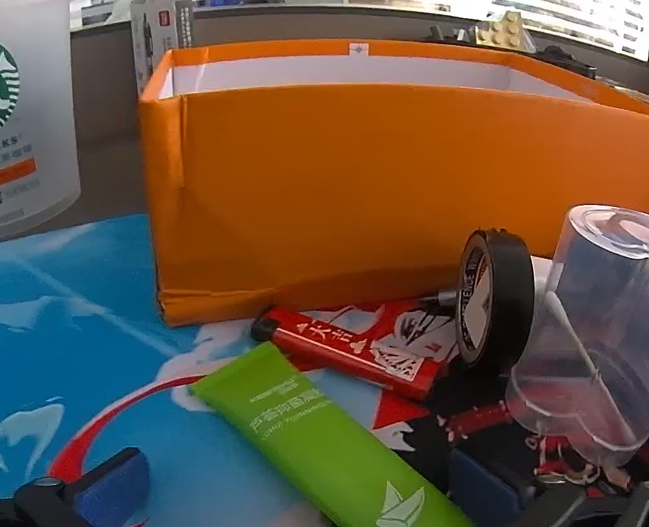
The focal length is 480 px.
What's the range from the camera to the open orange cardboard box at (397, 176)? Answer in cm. ~19.9 cm
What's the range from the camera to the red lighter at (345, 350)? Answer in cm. ~18.6 cm
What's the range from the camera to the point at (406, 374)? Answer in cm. ~17.7 cm
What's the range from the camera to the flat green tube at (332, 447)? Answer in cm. ~14.7 cm
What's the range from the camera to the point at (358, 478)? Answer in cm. ~13.7 cm
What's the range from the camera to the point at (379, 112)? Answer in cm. ~18.4 cm
